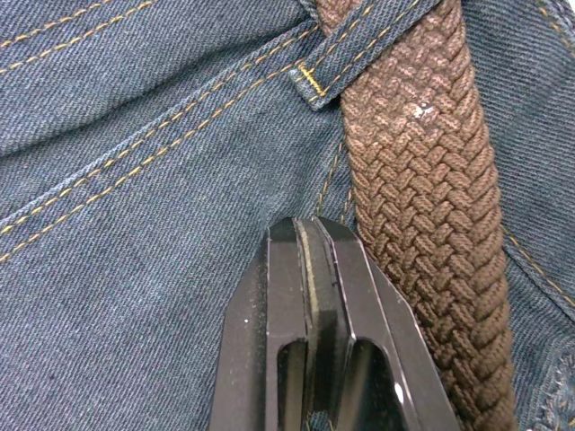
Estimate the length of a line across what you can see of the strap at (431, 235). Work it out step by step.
Physical span ~ 8.4 cm
Endpoints: (405, 35), (455, 411)
Apparent span = sqrt((455 - 405)**2 + (411 - 35)**2) = 379 px
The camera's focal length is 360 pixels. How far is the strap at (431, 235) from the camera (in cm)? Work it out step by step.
Distance from the camera = focal length * physical span / apparent span = 360 * 8.4 / 379 = 8.0 cm
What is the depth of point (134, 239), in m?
0.091
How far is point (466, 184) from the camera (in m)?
0.078
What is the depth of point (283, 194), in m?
0.097
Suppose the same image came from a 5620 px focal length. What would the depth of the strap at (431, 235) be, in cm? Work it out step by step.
Distance from the camera = focal length * physical span / apparent span = 5620 * 8.4 / 379 = 124.6 cm
